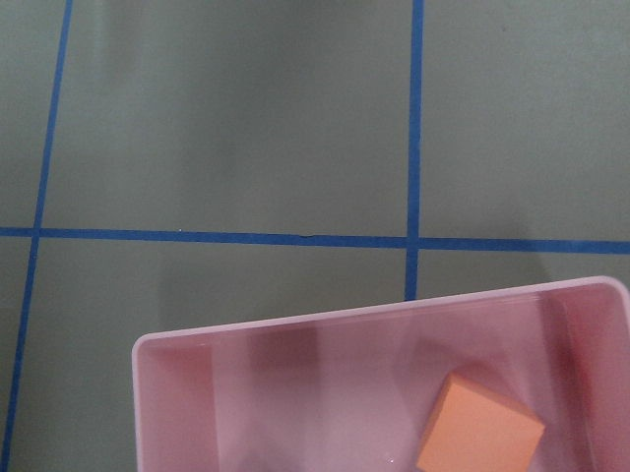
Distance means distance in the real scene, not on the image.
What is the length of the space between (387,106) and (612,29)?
192 millimetres

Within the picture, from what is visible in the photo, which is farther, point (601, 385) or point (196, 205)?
point (196, 205)

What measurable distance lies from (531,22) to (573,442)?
0.343 meters

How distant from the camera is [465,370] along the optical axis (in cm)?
36.4

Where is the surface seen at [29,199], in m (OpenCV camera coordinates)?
(-0.318, -0.039, 0.503)

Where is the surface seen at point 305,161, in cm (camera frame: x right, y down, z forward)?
(-0.9, -6.8, 42.6)

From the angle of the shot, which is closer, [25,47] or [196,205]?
[196,205]

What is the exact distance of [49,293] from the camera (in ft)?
1.573

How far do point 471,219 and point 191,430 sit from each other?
0.955ft

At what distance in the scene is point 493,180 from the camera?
14.97 inches

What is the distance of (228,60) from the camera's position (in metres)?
0.461

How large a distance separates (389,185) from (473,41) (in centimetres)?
14.7

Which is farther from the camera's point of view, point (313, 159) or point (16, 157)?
point (16, 157)

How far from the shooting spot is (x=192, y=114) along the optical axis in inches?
18.26

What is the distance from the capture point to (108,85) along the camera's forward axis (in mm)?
496

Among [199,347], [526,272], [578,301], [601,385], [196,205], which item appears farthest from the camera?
[196,205]

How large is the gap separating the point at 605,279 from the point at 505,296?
55 millimetres

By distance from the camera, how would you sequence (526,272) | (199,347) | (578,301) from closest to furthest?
(578,301)
(526,272)
(199,347)

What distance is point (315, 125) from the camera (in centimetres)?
42.8

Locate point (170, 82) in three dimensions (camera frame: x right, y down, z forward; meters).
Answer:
(-0.151, -0.160, 0.476)

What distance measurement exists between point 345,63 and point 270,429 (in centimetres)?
34.0

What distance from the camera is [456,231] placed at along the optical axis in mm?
383

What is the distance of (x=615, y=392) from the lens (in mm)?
284
